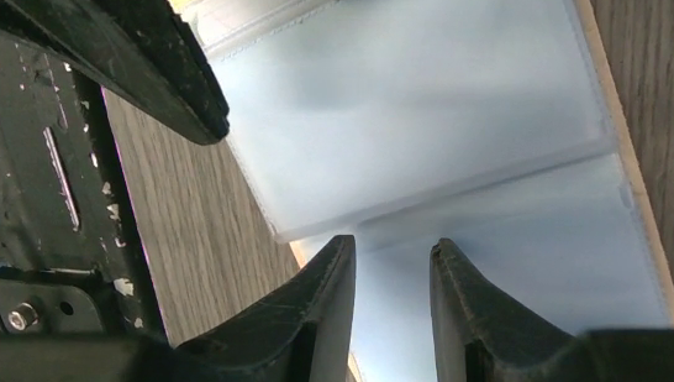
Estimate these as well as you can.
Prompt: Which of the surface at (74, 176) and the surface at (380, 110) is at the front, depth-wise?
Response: the surface at (380, 110)

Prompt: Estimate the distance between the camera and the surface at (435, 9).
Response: 12.5 cm

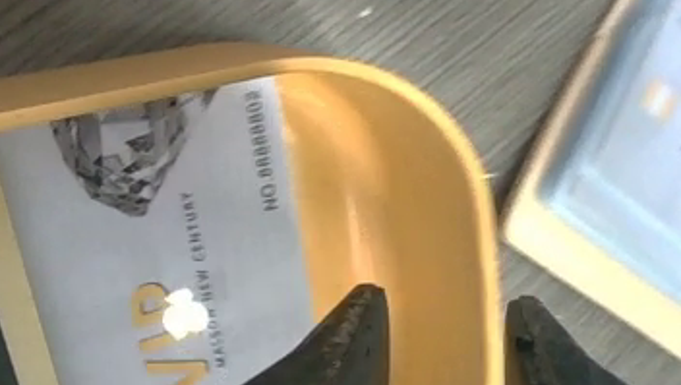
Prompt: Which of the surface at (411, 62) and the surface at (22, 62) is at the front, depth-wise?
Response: the surface at (22, 62)

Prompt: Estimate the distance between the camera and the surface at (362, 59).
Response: 18.6 cm

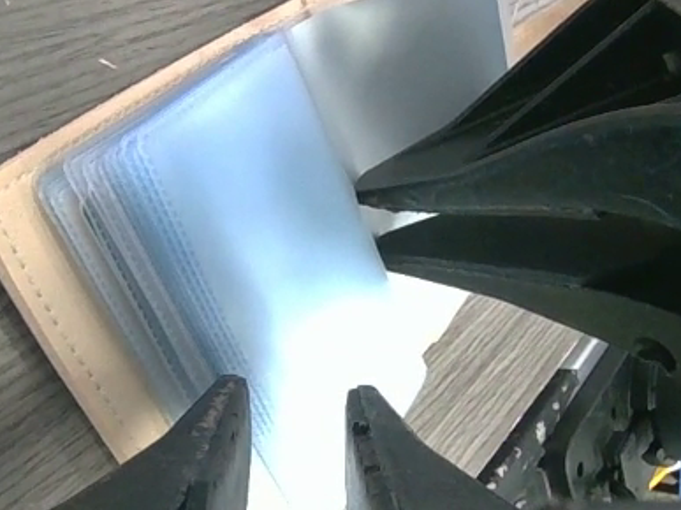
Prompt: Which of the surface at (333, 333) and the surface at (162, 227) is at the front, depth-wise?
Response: the surface at (162, 227)

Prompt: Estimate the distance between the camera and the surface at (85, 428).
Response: 14.0 cm

